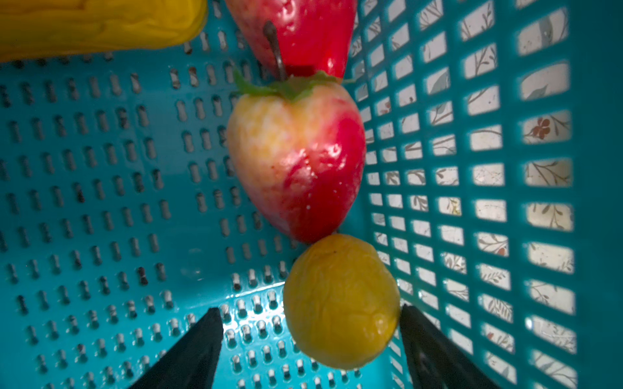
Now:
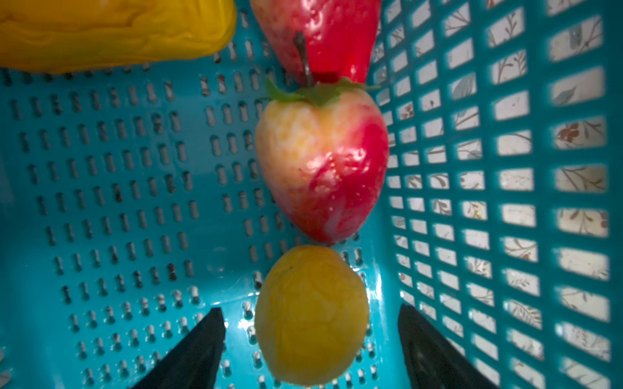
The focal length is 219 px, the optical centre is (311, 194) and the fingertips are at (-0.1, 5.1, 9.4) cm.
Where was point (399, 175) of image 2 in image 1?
[378, 171]
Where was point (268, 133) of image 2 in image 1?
[239, 128]
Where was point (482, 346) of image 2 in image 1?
[458, 340]
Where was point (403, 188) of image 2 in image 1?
[382, 184]
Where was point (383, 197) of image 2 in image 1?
[363, 194]
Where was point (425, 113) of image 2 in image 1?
[401, 108]
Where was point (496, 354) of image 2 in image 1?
[471, 348]
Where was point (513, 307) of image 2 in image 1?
[487, 302]
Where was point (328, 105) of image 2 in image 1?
[300, 99]
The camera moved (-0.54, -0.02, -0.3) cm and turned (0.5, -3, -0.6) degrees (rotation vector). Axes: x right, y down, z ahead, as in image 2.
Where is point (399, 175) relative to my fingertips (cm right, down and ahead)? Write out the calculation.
Same point in image 1: (378, 171)
Lens distortion: small
Corrected for the turn = (378, 171) rotated by (-0.5, 3, 0.6) degrees = (391, 173)
Parallax in x = 391 - 399 = -8 px, too small to triangulate
Depth by eye: about 11.5 cm
Right of the camera = (x - centre x) * depth / focal length = (399 - 311) * 11.5 / 219 = 4.6 cm
Down from the camera = (y - centre y) * depth / focal length = (175 - 194) * 11.5 / 219 = -1.0 cm
Offset = (right, down, depth) - fingertips = (4.6, -1.0, 11.5) - (-0.1, 5.1, 9.4) = (4.7, -6.1, 2.1) cm
Is that point where the fingertips would close? no
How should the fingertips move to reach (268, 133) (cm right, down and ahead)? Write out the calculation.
Same point in image 1: (239, 128)
Lens distortion: small
Corrected for the turn = (239, 128) rotated by (-0.5, 3, 0.6) degrees = (252, 130)
Parallax in x = 252 - 268 = -16 px
Pixels from centre = 252 - 311 = -59 px
Depth = (focal length * move right - pixels from centre * move ahead) / parallax = (219 * (-0.54) - (-59) * (-0.3)) / (-16) = (-118.26 - 17.7) / (-16) = -135.96 / (-16) = 8.5 cm
Right of the camera: about -1.7 cm
Down from the camera: about -2.2 cm
Offset = (right, down, depth) - fingertips = (-1.7, -2.2, 8.5) - (-0.1, 5.1, 9.4) = (-1.6, -7.3, -0.9) cm
Is that point where the fingertips would close? no
